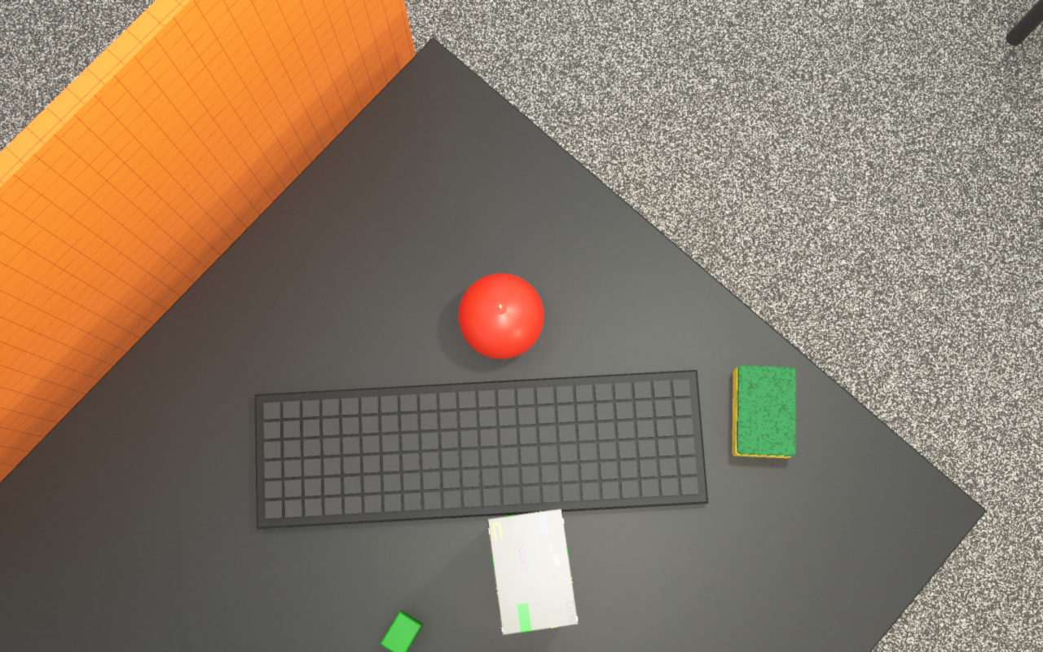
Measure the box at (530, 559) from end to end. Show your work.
Physical size: about 9.4 cm
Edge pixels: (524, 514), (540, 629)
Size in pixels = sqrt((540 - 524)^2 + (629 - 514)^2) = 116 px
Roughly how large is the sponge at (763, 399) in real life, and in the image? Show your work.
Physical size: about 8.7 cm
Edge pixels: (763, 456), (764, 366)
Size in pixels = sqrt((764 - 763)^2 + (456 - 366)^2) = 90 px
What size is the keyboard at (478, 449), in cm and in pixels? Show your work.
Physical size: about 43.2 cm
Edge pixels: (256, 461), (702, 437)
Size in pixels = sqrt((702 - 256)^2 + (461 - 437)^2) = 447 px
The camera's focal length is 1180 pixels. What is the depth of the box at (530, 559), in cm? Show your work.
Depth = focal length * physical size / size in pixels = 1180 * 9.4 / 116 = 95.6 cm
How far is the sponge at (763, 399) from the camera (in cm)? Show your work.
Depth = focal length * physical size / size in pixels = 1180 * 8.7 / 90 = 114.1 cm
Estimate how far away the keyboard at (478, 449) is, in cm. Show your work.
Depth = focal length * physical size / size in pixels = 1180 * 43.2 / 447 = 114.0 cm
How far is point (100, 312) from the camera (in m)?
1.193
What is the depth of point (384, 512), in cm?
113.5
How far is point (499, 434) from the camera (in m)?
1.148
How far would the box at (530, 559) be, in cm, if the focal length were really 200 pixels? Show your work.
Depth = focal length * physical size / size in pixels = 200 * 9.4 / 116 = 16.2 cm
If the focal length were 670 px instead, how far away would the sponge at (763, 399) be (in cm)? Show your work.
Depth = focal length * physical size / size in pixels = 670 * 8.7 / 90 = 64.8 cm
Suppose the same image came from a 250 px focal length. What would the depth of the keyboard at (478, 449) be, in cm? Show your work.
Depth = focal length * physical size / size in pixels = 250 * 43.2 / 447 = 24.2 cm
